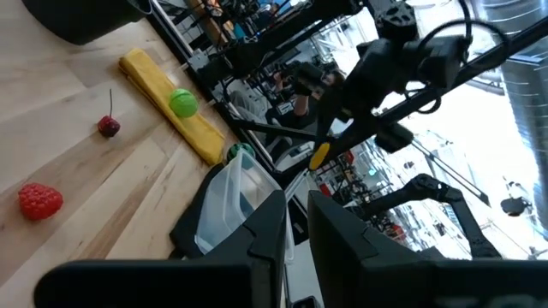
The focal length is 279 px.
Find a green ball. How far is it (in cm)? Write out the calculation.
Position in the image: (182, 102)
Edges: (174, 90), (192, 115)
Apparent size = √((192 - 174)² + (115 - 90)²) = 31 px
Actual size ≈ 5.2 cm
Depth = focal length × actual size / apparent size = 279 × 5.2 / 31 = 46.8 cm
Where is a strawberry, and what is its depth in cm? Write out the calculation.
Position in the image: (40, 201)
Edges: (40, 184), (40, 219)
Apparent size = 219 - 184 = 35 px
Actual size ≈ 2.6 cm
Depth = focal length × actual size / apparent size = 279 × 2.6 / 35 = 20.7 cm
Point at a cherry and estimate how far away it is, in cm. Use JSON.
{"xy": [109, 126], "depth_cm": 31.3}
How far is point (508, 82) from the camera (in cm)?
251.3
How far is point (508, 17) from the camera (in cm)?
220.8
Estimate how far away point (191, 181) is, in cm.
43.3
